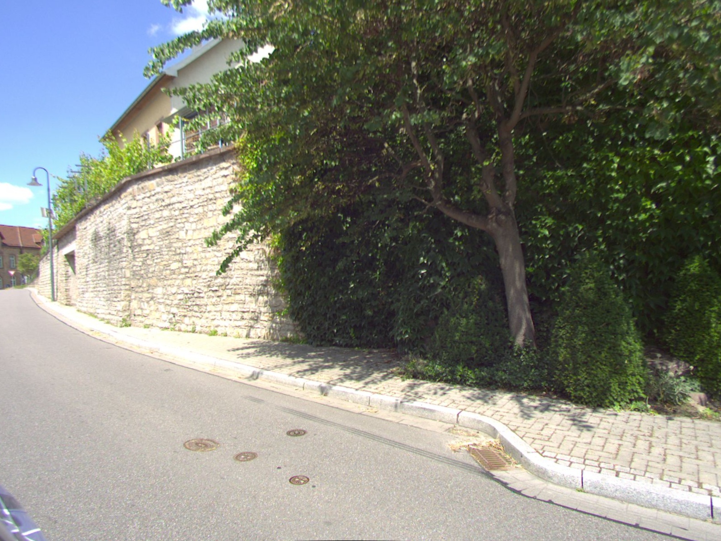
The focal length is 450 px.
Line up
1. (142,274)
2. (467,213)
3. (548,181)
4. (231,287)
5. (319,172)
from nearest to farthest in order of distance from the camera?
(467,213)
(548,181)
(319,172)
(231,287)
(142,274)

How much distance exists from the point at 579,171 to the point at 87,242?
16.5 m

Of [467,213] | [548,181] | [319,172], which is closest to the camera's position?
[467,213]

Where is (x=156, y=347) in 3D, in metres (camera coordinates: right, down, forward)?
(-4.12, 1.51, 8.98)

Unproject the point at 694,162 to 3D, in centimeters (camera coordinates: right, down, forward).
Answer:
(419, -131, 574)

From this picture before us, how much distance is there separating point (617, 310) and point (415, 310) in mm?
2636

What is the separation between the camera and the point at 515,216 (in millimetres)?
5618

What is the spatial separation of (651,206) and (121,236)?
12.4 meters

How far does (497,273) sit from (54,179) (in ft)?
77.8

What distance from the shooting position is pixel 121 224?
1250cm

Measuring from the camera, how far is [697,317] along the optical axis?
5.04m

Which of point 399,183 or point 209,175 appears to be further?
point 209,175

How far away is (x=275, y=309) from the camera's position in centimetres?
897

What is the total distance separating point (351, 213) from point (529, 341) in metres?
3.80

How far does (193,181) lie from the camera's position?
1055 cm

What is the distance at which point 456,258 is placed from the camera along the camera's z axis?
6.37 m

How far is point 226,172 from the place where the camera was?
9.96 meters

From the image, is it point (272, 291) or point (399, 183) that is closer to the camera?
point (399, 183)

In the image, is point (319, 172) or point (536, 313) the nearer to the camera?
point (536, 313)

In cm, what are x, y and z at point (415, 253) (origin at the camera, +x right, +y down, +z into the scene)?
(81, -24, 661)

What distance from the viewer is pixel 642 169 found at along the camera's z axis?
6000mm

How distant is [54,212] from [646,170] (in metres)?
26.0

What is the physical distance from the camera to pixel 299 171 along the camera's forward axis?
6.99 meters
